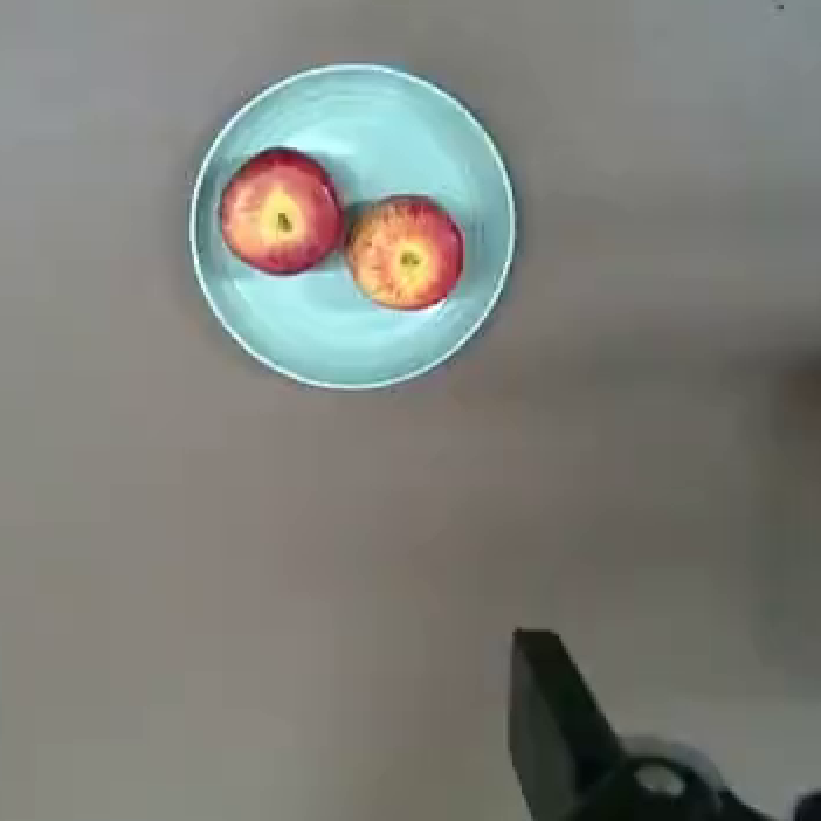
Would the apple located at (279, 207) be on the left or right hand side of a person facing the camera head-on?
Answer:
right
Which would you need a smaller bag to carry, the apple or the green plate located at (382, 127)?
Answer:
the apple
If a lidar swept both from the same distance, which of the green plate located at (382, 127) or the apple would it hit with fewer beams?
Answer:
the apple
